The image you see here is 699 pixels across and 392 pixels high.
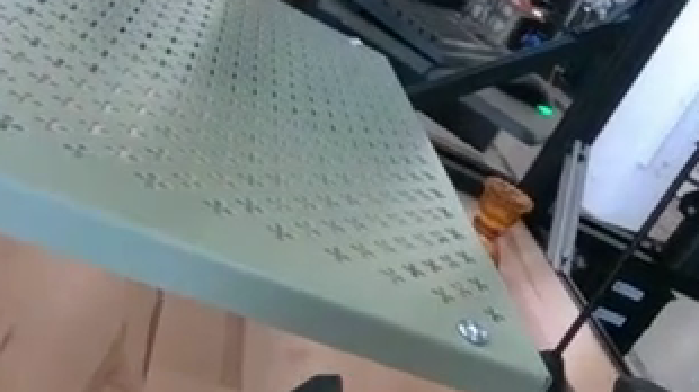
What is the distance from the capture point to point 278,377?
352mm

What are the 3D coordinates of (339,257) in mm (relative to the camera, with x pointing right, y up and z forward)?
(-2, -16, 184)

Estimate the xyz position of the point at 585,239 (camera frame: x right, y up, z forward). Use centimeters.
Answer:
(27.7, -5.1, 83.7)

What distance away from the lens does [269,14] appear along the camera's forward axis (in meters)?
0.363

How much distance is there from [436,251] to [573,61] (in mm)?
675

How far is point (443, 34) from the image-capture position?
1.113m

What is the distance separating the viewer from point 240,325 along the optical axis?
37.4 centimetres

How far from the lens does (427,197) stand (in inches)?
10.00

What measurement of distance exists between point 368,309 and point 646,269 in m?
0.787

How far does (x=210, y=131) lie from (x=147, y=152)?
1.26 inches

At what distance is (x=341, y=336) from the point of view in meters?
0.167

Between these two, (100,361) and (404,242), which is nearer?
(404,242)

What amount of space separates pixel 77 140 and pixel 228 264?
4.6 cm

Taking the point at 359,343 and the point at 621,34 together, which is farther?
the point at 621,34

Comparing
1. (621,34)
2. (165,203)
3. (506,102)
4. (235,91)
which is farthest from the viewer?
(506,102)

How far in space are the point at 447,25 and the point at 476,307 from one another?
3.458 feet

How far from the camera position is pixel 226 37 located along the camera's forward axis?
0.969 ft

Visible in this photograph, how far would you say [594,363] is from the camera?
54.5 cm

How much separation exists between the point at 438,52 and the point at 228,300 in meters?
0.893

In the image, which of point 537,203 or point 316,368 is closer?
point 316,368

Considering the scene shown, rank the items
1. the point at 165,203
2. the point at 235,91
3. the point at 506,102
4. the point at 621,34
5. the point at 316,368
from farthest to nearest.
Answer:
1. the point at 506,102
2. the point at 621,34
3. the point at 316,368
4. the point at 235,91
5. the point at 165,203

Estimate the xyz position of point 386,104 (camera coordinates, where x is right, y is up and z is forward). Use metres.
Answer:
(0.017, 0.040, 0.330)

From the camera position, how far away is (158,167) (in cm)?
18.0
